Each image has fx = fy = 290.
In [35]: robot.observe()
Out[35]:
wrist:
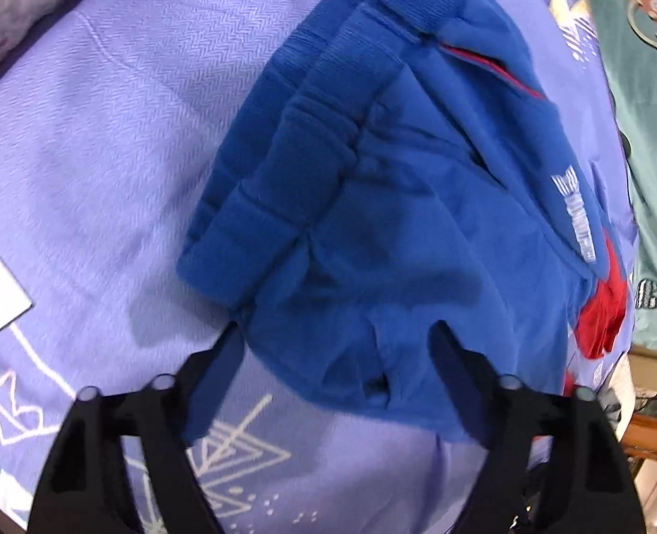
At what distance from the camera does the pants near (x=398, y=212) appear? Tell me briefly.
Maybe 0.116 metres.
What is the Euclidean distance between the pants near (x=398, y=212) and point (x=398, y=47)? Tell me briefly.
Around 0.074 metres, point to point.
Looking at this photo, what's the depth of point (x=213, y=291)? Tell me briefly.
About 0.107 metres.
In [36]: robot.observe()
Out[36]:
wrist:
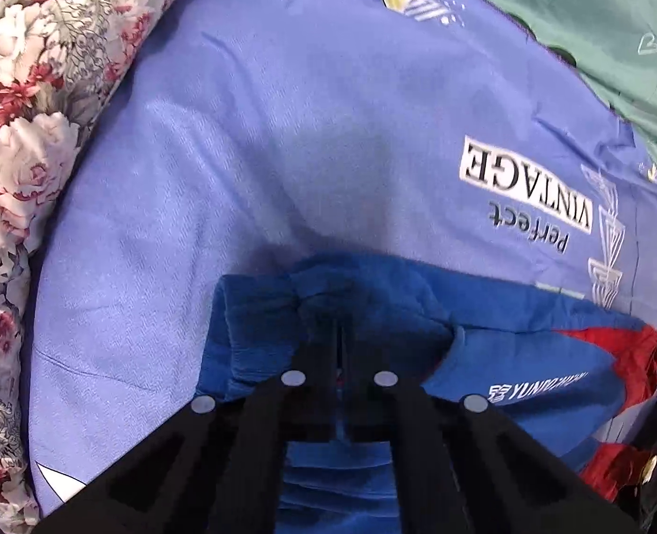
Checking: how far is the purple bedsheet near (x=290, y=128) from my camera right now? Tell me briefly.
Maybe 0.170 metres.
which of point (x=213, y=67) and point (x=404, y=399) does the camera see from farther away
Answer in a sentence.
The more distant is point (x=213, y=67).
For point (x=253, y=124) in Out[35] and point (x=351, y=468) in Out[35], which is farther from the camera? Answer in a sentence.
Point (x=351, y=468) in Out[35] is further.
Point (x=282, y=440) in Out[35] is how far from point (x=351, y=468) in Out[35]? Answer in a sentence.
It comes to 0.062 metres.
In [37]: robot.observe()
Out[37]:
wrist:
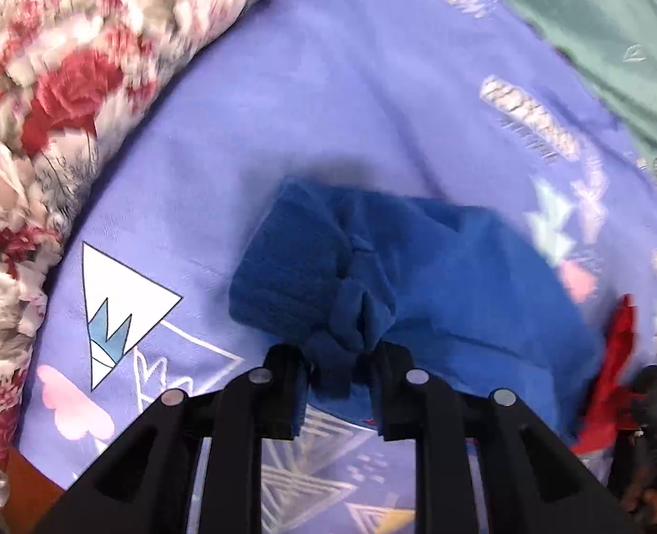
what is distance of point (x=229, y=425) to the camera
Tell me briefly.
Roughly 0.058 metres from the viewpoint.
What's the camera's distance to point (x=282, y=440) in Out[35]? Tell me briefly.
Close to 0.136 metres.
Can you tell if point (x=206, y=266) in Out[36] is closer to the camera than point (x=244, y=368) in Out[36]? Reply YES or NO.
NO
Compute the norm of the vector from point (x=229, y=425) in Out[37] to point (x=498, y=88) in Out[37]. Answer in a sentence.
My estimate is 0.399 metres.
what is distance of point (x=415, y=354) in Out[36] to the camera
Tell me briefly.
Approximately 0.141 metres.
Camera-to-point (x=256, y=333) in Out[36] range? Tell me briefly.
Around 0.130 metres.
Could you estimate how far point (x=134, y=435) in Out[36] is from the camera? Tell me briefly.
0.136 metres or so.
